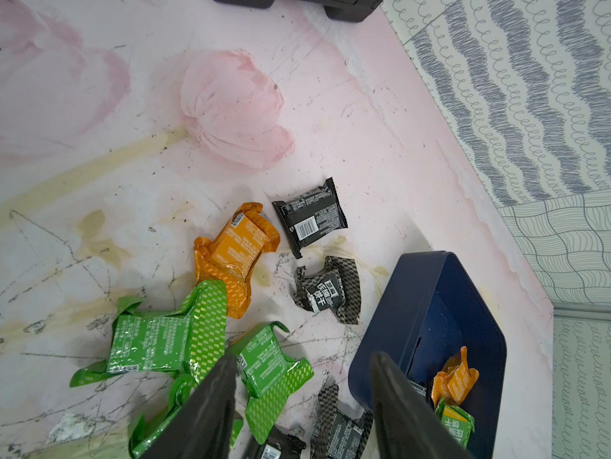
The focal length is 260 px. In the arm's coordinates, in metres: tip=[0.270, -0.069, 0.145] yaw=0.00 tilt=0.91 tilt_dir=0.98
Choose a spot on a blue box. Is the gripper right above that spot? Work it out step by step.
Blue box: at (422, 289)
Going straight down, the gripper lands at: (210, 331)
Offset right in the picture ≈ 0.212 m
Offset up in the picture ≈ 0.027 m
Picture right, in the arm's axes = (cos(yaw), sin(yaw)) = (cos(0.00), sin(0.00)) = (1.000, 0.000)
Picture up, in the arm's axes = (-sin(yaw), cos(yaw)) = (0.000, 1.000)
Move = offset right * picture right + offset up * picture up = 0.212 * (1.000, 0.000) + 0.027 * (0.000, 1.000) = (0.212, 0.027) m
Goal = tip + move = (0.270, -0.069) + (0.212, 0.027) = (0.482, -0.042) m
Distance to move = sqrt(0.212^2 + 0.027^2) = 0.214 m
Lined up (within 0.02 m)? 0.214 >= 0.02, so no
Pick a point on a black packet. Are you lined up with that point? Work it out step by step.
Black packet: at (310, 215)
Going straight down, the gripper lands at: (210, 331)
Offset right in the picture ≈ 0.085 m
Offset up in the picture ≈ 0.093 m
Picture right, in the arm's axes = (cos(yaw), sin(yaw)) = (cos(0.00), sin(0.00)) = (1.000, 0.000)
Picture up, in the arm's axes = (-sin(yaw), cos(yaw)) = (0.000, 1.000)
Move = offset right * picture right + offset up * picture up = 0.085 * (1.000, 0.000) + 0.093 * (0.000, 1.000) = (0.085, 0.093) m
Goal = tip + move = (0.270, -0.069) + (0.085, 0.093) = (0.355, 0.024) m
Distance to move = sqrt(0.085^2 + 0.093^2) = 0.126 m
Lined up (within 0.02 m)? 0.126 >= 0.02, so no
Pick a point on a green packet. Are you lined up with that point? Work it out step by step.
Green packet: at (458, 419)
Going straight down, the gripper lands at: (210, 331)
Offset right in the picture ≈ 0.298 m
Offset up in the picture ≈ -0.117 m
Picture right, in the arm's axes = (cos(yaw), sin(yaw)) = (cos(0.00), sin(0.00)) = (1.000, 0.000)
Picture up, in the arm's axes = (-sin(yaw), cos(yaw)) = (0.000, 1.000)
Move = offset right * picture right + offset up * picture up = 0.298 * (1.000, 0.000) + (-0.117) * (0.000, 1.000) = (0.298, -0.117) m
Goal = tip + move = (0.270, -0.069) + (0.298, -0.117) = (0.568, -0.186) m
Distance to move = sqrt(0.298^2 + (-0.117)^2) = 0.320 m
Lined up (within 0.02 m)? 0.320 >= 0.02, so no
